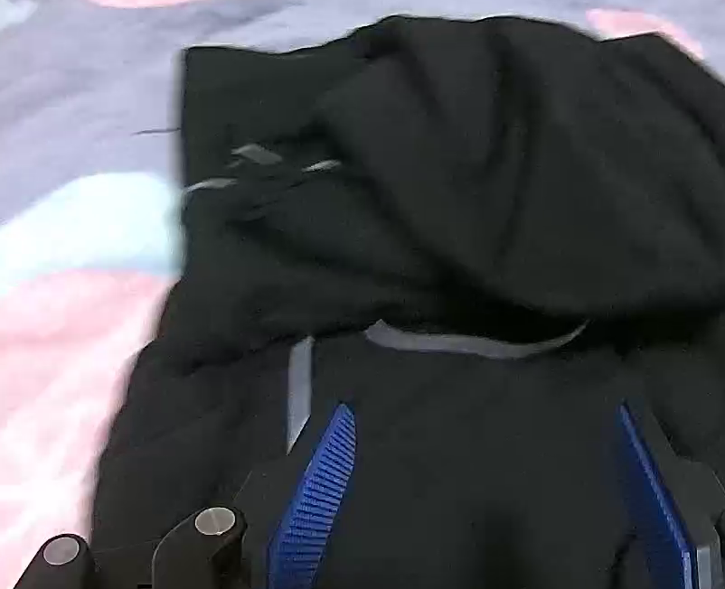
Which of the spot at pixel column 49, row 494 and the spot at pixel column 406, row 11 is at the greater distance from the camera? the spot at pixel column 406, row 11
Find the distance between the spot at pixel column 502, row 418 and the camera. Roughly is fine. 213 mm
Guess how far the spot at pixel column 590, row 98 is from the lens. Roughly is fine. 255 mm
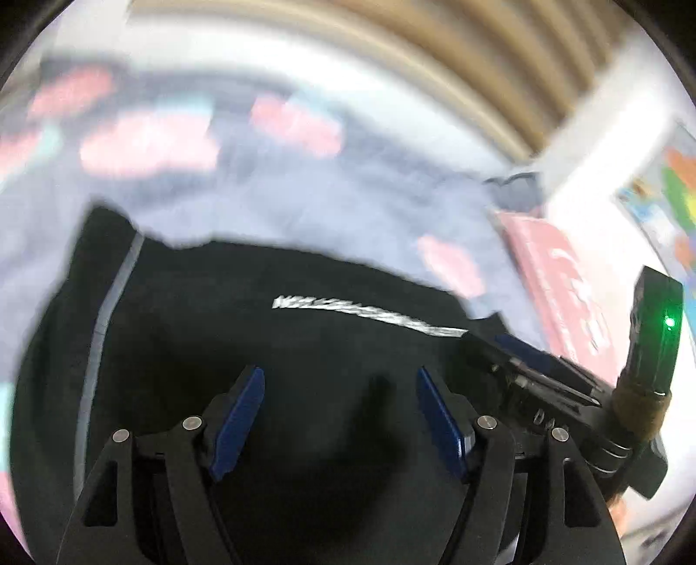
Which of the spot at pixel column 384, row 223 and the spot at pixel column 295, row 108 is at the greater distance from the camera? the spot at pixel column 295, row 108
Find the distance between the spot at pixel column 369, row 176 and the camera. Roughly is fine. 522 mm
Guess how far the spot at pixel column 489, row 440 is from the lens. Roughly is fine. 64 mm
